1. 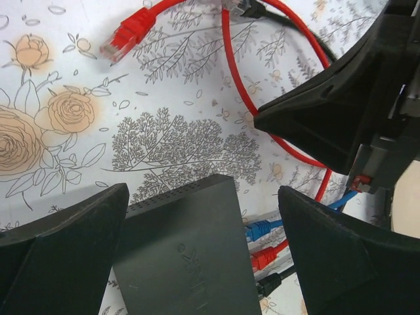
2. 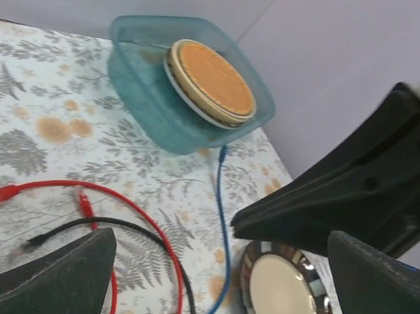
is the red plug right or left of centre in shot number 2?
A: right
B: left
B: left
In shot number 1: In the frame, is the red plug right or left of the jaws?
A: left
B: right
A: left
